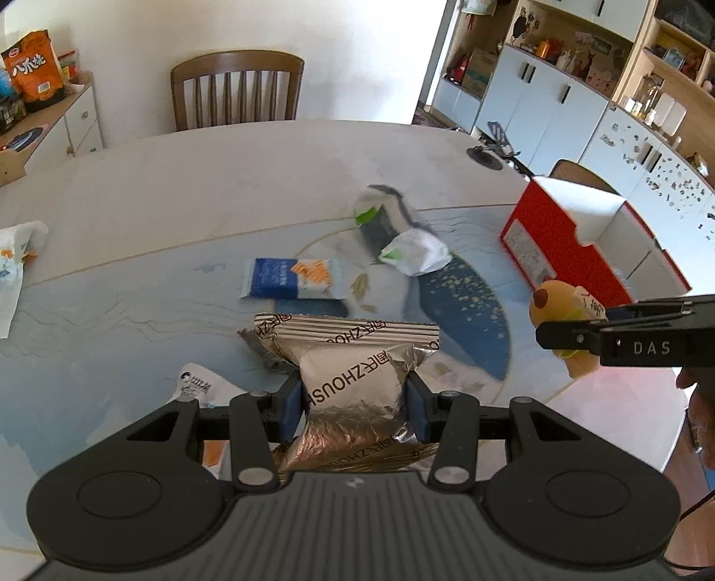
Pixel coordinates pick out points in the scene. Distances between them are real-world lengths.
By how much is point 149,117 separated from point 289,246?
1.030m

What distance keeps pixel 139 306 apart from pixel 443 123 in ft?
10.230

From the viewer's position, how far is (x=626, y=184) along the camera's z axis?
1.394 metres

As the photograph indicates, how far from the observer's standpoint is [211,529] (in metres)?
0.043

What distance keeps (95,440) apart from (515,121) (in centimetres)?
272.9

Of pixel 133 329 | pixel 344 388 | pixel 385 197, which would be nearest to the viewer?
pixel 344 388

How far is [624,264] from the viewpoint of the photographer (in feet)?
1.506

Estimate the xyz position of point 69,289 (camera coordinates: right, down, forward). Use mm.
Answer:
(-308, -9, 264)

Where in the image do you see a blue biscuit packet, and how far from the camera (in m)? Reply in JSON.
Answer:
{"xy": [293, 277], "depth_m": 0.311}

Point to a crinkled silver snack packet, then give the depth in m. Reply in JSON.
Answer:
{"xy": [353, 385], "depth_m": 0.136}

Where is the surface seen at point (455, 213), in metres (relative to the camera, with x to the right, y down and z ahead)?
(0.146, -0.123, 0.458)

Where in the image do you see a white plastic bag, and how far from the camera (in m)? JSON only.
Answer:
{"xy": [402, 236], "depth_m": 0.308}

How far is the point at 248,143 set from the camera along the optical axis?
0.482 m

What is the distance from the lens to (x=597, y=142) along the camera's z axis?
4.893 ft

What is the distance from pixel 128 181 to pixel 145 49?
2.588 feet

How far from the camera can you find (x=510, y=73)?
189.5 cm

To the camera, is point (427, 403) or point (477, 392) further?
point (477, 392)

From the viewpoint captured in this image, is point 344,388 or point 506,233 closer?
point 344,388

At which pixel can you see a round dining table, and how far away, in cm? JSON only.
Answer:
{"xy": [134, 214], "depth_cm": 34.6}

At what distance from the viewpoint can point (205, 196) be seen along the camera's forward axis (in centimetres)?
38.6

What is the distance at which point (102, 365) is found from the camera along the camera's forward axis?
23.0cm
